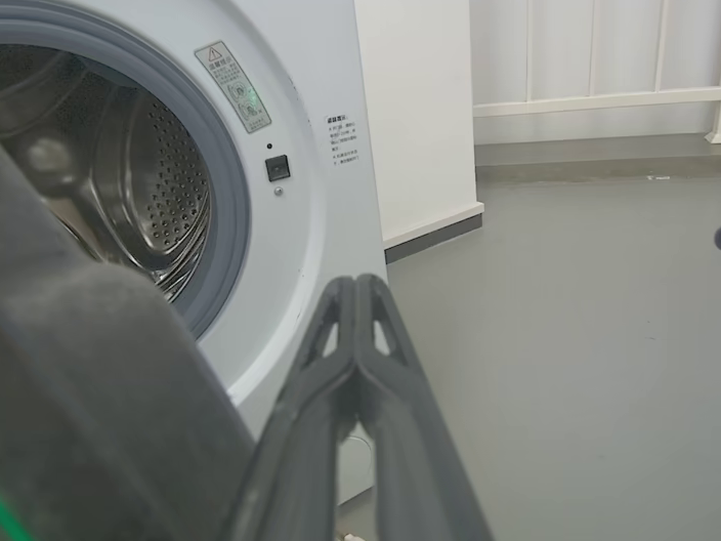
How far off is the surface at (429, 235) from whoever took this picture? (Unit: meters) ~1.370 m
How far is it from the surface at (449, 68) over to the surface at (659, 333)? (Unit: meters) ~0.760 m
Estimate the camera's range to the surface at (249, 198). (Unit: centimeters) ~48.3 cm
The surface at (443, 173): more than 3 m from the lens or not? No
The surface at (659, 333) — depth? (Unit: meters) ~0.934 m
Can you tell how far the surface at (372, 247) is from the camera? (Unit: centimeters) ~54.7 cm
